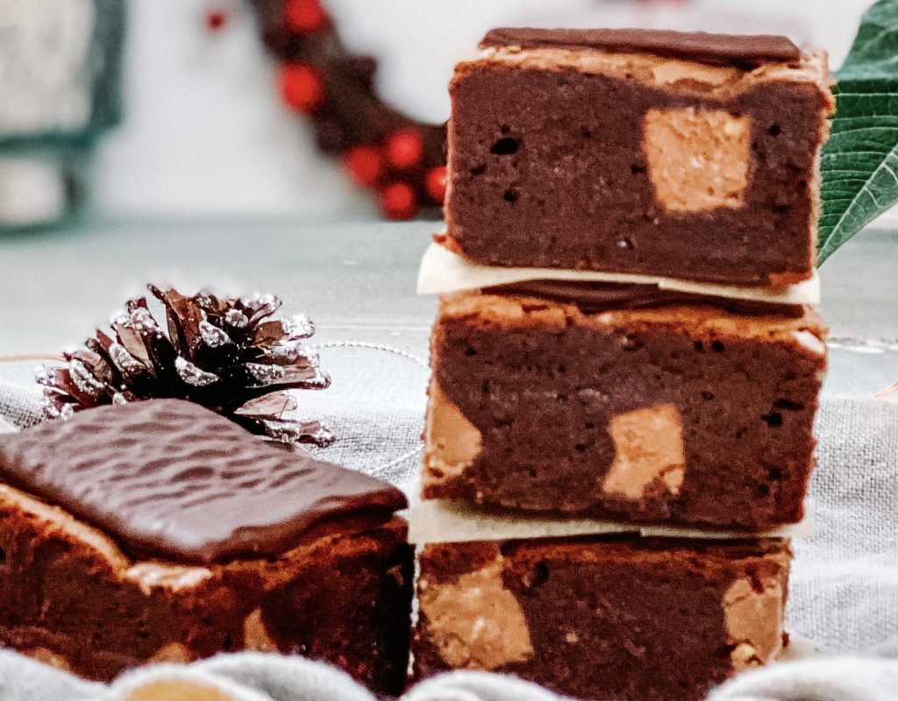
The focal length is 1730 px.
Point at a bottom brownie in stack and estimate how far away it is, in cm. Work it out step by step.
Pixel: (603, 612)
Edge pixels: (420, 612), (781, 612)
Size in the image = 781 - 420 = 361 px
Actual size ≈ 5.5 cm
Distance from the camera = focal length * actual size / size in the image = 1730 * 5.5 / 361 = 26.4 cm
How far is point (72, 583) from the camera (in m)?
0.259
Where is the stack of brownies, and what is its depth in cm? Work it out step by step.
Pixel: (623, 361)
Edge pixels: (587, 693), (655, 33)
Size in the image = sqrt((655 - 587)^2 + (693 - 33)^2) = 663 px
Actual size ≈ 9.7 cm
Distance from the camera = focal length * actual size / size in the image = 1730 * 9.7 / 663 = 25.3 cm
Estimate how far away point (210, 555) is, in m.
0.250
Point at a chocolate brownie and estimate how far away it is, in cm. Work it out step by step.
Pixel: (623, 407)
Edge pixels: (429, 397), (810, 418)
Size in the image = sqrt((810 - 429)^2 + (418 - 397)^2) = 382 px
Actual size ≈ 5.6 cm
Distance from the camera = focal length * actual size / size in the image = 1730 * 5.6 / 382 = 25.4 cm
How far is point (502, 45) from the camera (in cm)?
24.9
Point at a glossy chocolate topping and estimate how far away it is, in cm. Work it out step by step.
Pixel: (656, 44)
Edge pixels: (486, 36), (798, 52)
Size in the image = sqrt((798 - 486)^2 + (52 - 36)^2) = 312 px
Actual size ≈ 4.4 cm
Distance from the camera = focal length * actual size / size in the image = 1730 * 4.4 / 312 = 24.4 cm
